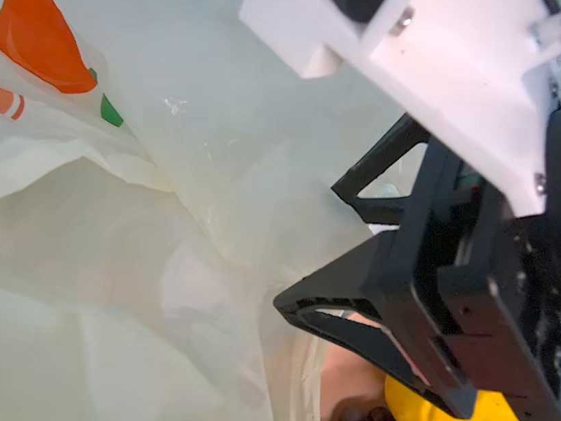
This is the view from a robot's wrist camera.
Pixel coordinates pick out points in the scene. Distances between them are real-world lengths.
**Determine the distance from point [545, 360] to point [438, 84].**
roughly 69 millimeters

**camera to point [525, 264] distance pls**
roughly 112 millimeters

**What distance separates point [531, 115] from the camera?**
roughly 112 millimeters

